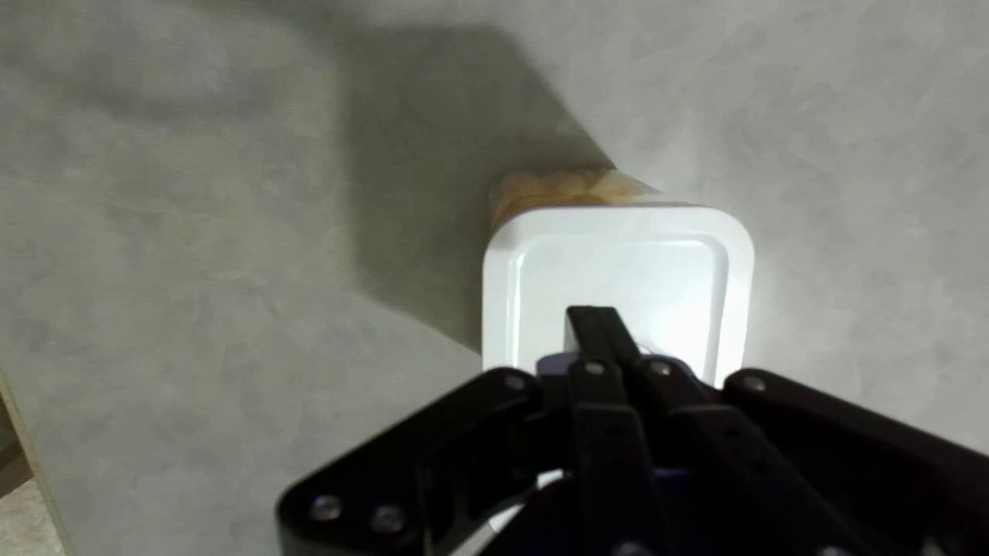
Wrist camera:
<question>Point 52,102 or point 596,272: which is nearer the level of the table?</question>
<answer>point 52,102</answer>
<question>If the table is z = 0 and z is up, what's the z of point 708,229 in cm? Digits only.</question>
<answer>16</answer>
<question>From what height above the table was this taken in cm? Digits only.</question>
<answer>37</answer>
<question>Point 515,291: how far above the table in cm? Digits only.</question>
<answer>16</answer>
